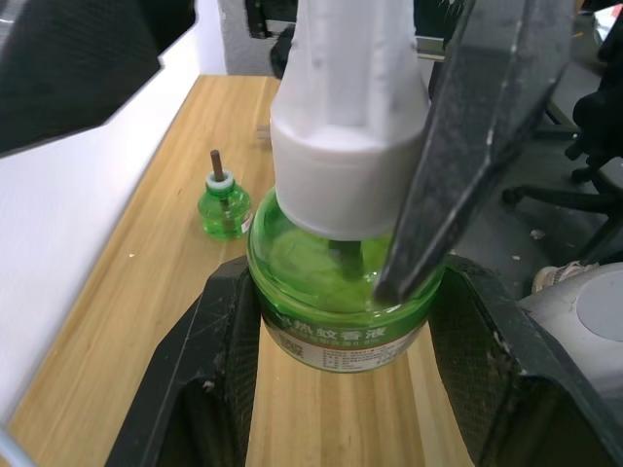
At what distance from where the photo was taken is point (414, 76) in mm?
53

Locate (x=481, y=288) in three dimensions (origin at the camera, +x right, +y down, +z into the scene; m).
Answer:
(0.032, 0.011, 0.071)

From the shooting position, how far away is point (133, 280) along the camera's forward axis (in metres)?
0.342

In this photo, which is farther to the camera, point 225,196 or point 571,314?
point 225,196

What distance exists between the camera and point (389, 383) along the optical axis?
282 millimetres

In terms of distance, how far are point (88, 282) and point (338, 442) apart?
0.821ft

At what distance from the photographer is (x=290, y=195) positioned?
0.063m

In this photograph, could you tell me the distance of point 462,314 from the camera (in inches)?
2.82

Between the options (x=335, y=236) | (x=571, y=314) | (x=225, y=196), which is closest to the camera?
(x=335, y=236)

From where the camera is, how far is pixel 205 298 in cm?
7.2

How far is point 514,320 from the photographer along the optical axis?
0.064 meters

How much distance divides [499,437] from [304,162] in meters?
0.054

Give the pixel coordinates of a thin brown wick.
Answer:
(216, 165)

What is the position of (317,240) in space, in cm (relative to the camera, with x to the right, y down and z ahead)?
(0.1, 0.2, 6.8)

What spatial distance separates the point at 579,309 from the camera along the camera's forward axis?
9.19 inches

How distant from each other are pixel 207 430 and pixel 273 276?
1.09 inches

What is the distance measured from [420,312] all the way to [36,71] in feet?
0.258

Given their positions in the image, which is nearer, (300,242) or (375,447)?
(300,242)
